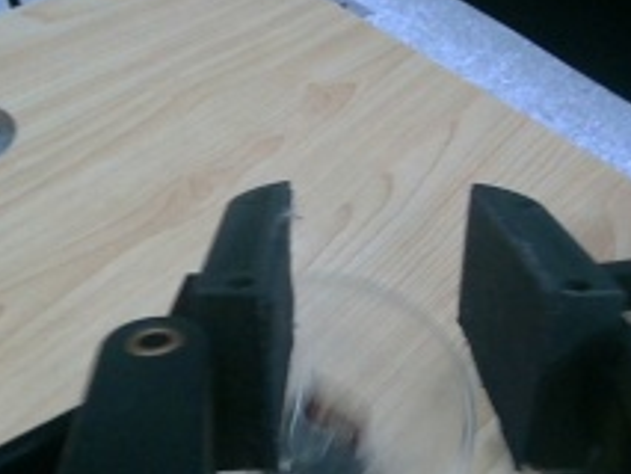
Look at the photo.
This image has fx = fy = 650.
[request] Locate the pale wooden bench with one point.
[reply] column 60, row 161
